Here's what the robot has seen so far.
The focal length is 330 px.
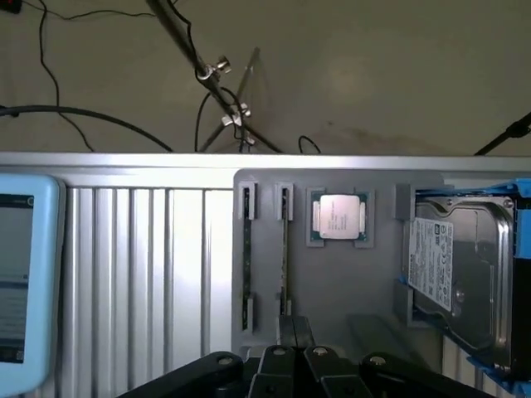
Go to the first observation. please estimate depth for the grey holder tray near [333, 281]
Approx. 12.8 in.
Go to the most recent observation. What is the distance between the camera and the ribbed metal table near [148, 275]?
Approx. 13.5 in.
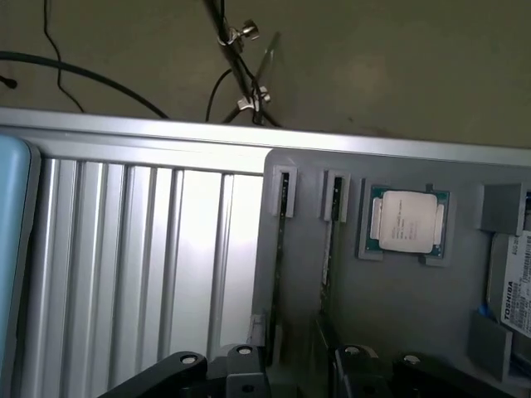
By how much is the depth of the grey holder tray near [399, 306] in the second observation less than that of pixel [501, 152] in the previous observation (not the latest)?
33.7 in.
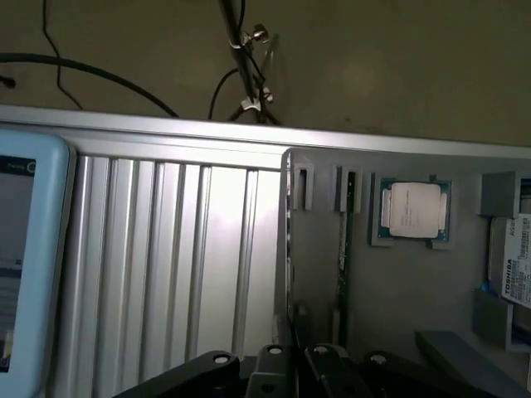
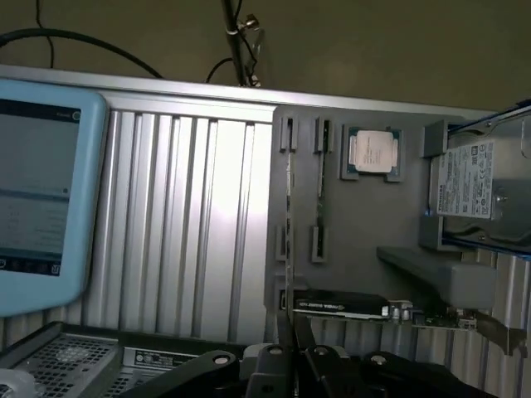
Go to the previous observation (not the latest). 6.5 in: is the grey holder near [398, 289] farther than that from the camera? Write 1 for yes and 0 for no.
1
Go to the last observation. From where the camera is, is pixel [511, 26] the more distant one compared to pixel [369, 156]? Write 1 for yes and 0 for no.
1
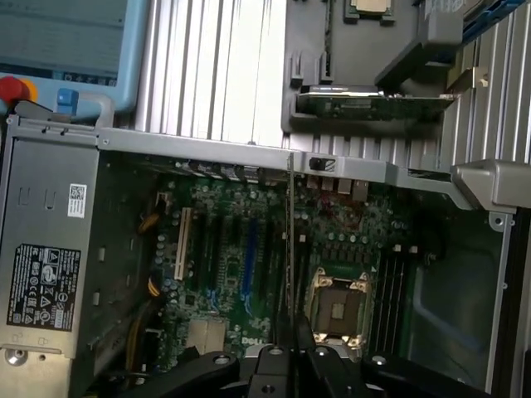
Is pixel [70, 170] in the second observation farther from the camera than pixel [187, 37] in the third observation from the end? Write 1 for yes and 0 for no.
0
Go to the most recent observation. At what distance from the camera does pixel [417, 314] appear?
Approx. 15.5 in.
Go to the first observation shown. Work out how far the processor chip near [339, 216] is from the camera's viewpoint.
Approx. 12.3 in.
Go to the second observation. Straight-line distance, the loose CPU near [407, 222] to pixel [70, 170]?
Approx. 10.2 in.
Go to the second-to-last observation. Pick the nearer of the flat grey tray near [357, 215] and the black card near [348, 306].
The black card.
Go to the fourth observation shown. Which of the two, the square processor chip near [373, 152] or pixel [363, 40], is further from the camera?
Pixel [363, 40].
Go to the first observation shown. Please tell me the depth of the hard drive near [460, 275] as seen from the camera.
Approx. 8.4 in.
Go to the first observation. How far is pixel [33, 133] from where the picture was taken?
Approx. 48.4 in.
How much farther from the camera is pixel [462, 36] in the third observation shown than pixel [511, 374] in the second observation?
35.9 in.
